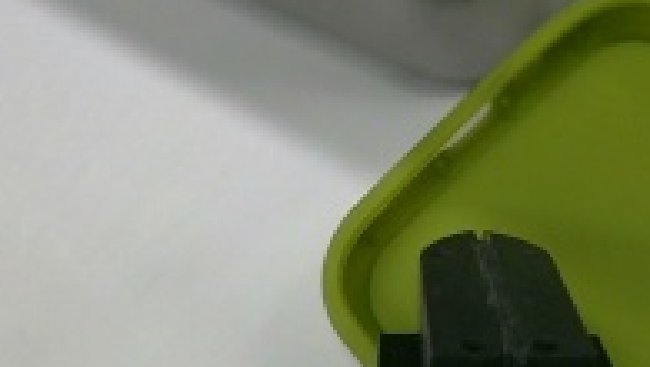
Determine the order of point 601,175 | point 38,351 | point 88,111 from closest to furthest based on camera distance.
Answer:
point 601,175 < point 38,351 < point 88,111

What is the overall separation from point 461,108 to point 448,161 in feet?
0.04

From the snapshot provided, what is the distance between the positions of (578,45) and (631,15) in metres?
0.01

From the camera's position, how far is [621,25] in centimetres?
12.2

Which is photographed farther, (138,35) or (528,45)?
(138,35)

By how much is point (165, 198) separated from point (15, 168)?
0.133 feet

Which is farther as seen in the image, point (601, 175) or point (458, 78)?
point (458, 78)

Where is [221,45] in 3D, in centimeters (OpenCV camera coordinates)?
(-2.1, -2.9, 15.9)

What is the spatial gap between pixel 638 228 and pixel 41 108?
0.432ft

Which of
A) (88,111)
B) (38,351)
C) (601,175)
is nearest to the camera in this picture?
(601,175)

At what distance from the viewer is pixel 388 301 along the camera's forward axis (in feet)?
0.37

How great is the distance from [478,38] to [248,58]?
0.05 meters

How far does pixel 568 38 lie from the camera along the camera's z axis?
0.12 metres

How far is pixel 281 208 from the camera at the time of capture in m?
0.14

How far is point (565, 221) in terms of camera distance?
0.10 m

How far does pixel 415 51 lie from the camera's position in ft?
0.45

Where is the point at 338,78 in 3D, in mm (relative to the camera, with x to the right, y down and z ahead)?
(3, -20, 144)

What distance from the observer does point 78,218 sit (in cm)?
15.5

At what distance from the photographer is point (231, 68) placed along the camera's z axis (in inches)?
6.12

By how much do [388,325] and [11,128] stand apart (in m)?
0.10

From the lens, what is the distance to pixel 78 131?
16.5 centimetres

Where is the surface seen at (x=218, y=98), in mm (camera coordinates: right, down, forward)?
(-21, -17, 154)
